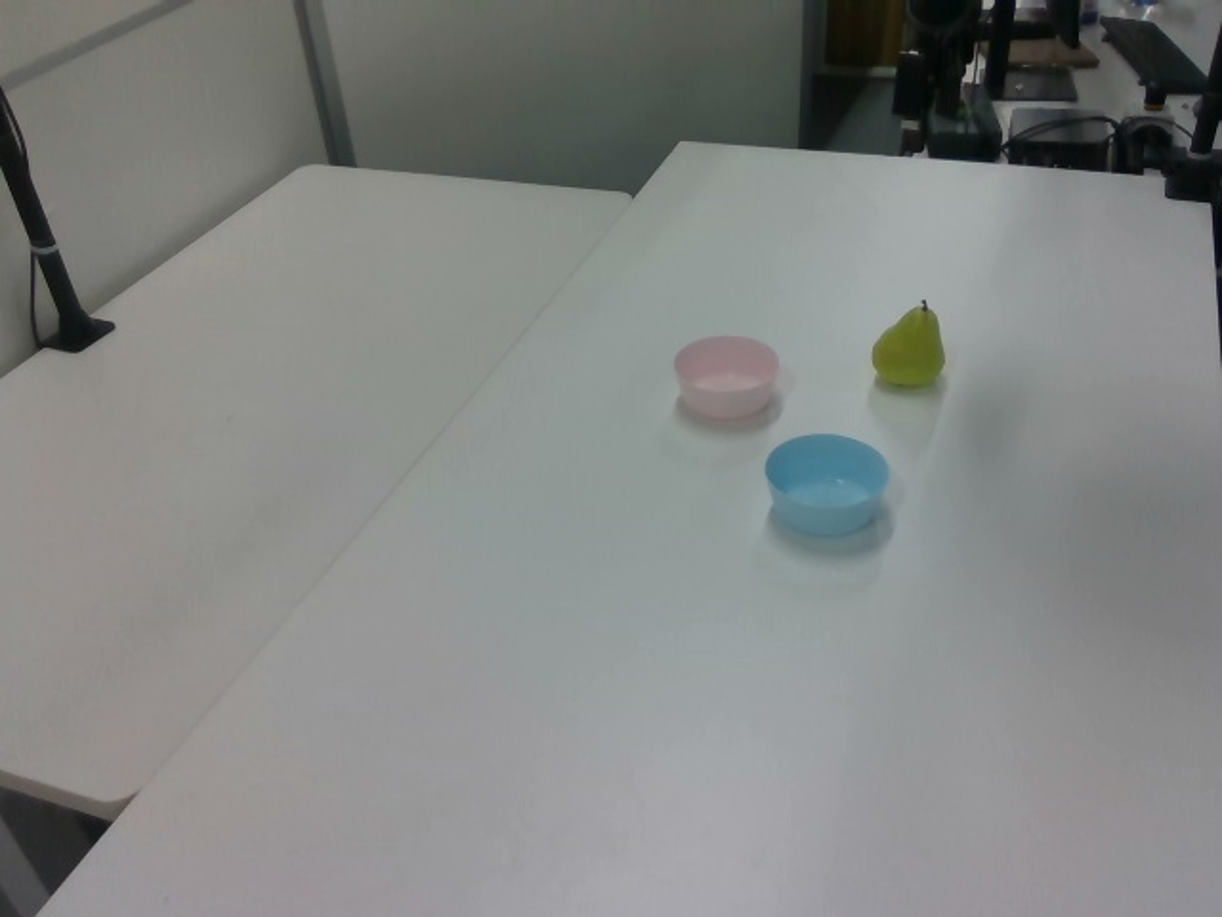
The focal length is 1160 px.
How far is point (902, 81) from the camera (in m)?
1.082
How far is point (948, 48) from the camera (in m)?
1.098
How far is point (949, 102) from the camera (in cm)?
118.8
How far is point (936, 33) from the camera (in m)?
1.073
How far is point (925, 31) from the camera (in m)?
1.077
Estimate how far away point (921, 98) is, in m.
1.082
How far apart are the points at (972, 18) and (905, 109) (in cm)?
9.8
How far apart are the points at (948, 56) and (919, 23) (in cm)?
4.4
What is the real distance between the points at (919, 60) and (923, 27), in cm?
3.6
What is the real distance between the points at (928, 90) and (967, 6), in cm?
8.0
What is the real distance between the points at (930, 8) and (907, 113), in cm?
9.3
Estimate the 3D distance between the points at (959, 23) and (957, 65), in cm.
8.3
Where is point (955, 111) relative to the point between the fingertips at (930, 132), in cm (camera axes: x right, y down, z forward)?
3.0, -2.7, 1.8
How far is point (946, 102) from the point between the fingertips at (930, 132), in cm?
4.5
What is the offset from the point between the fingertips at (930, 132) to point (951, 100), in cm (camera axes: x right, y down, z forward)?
2.5, -3.7, 1.3
